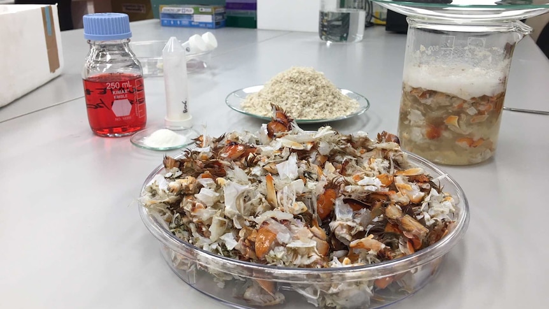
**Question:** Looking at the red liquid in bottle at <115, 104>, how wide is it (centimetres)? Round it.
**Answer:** 7cm

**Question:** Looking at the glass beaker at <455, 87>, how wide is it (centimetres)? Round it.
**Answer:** 11cm

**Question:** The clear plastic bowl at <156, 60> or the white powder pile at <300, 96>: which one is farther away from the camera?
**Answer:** The clear plastic bowl

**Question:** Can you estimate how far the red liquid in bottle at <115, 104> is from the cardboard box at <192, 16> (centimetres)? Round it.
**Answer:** 93cm

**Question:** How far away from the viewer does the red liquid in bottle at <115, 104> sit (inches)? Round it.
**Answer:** 30in

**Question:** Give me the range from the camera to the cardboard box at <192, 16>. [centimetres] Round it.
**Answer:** 165cm

